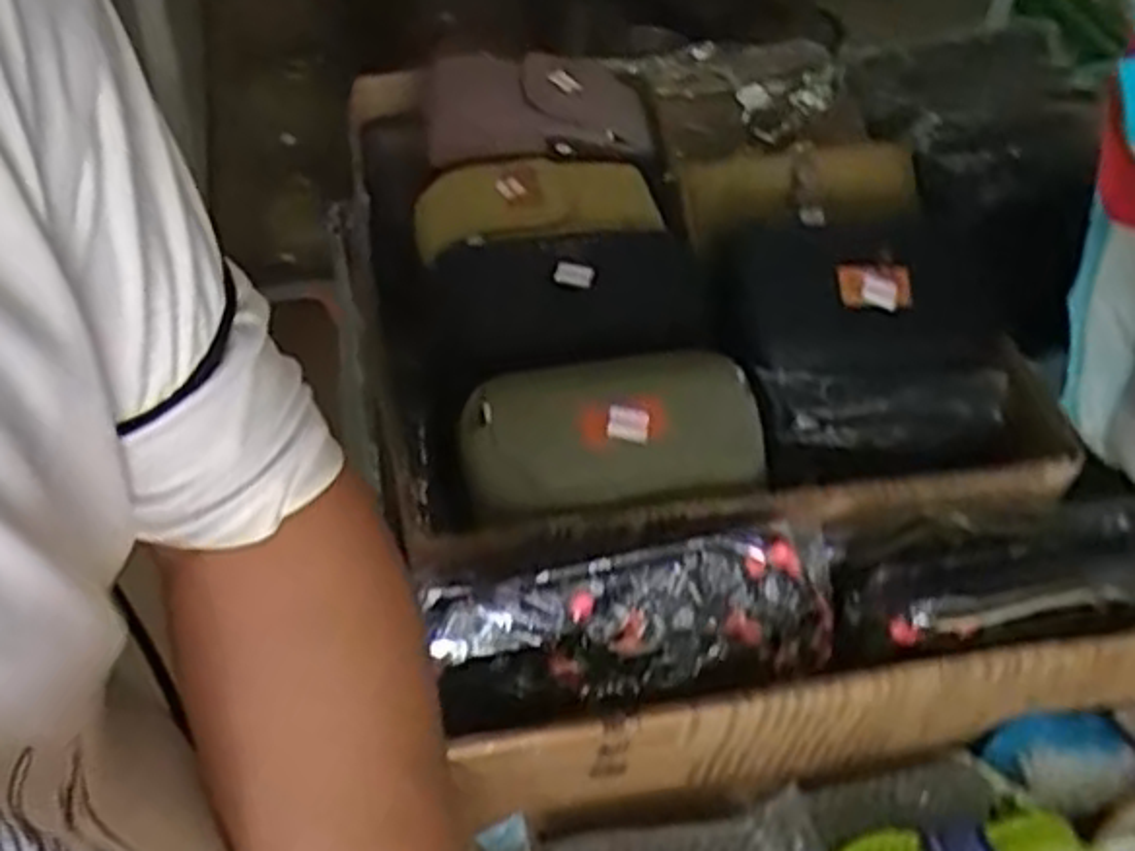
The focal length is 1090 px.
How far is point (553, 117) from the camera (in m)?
0.828
